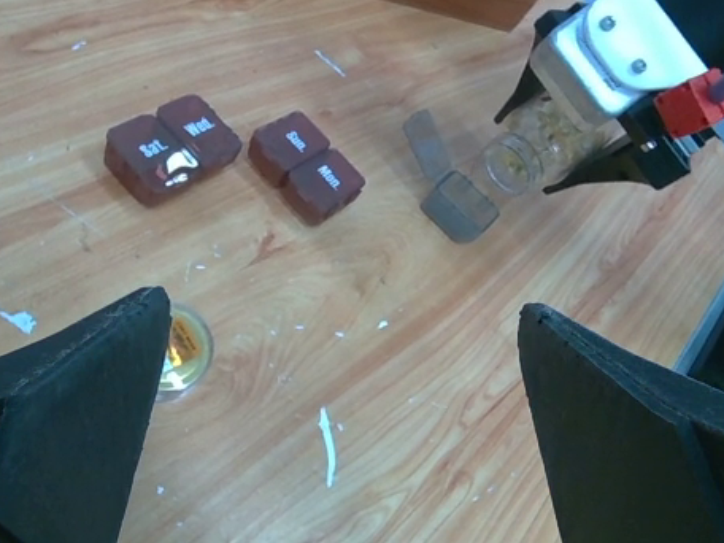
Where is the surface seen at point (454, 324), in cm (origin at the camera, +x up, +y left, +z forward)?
(-2.9, -5.1, 34.4)

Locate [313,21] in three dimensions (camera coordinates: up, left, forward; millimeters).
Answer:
(172, 33, 417)

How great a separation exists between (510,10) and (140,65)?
1.056ft

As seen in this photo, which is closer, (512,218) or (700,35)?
(700,35)

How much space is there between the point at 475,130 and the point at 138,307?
0.352 m

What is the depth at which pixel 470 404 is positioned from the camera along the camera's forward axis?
1.061ft

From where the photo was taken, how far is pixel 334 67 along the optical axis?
0.404 m

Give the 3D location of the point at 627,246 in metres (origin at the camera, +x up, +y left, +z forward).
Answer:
(0.018, -0.194, 0.456)

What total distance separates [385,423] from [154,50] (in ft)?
0.782

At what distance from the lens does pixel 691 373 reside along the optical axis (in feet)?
1.355

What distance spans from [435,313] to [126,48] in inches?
8.83

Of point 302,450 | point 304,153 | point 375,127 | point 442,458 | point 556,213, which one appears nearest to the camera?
point 302,450

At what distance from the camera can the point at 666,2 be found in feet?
0.940

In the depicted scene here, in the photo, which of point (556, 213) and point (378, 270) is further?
point (556, 213)

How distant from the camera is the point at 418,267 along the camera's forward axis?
1.156ft

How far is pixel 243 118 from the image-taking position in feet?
1.136

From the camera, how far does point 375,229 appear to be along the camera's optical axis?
35.1cm

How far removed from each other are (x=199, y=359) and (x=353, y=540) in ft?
0.323

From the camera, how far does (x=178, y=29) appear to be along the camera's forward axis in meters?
0.356

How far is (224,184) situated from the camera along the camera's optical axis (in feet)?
1.043

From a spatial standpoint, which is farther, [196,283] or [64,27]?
[64,27]

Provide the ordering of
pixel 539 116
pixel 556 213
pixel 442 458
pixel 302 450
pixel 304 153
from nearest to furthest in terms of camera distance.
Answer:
pixel 302 450
pixel 442 458
pixel 304 153
pixel 539 116
pixel 556 213

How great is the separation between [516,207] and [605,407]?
0.331 metres
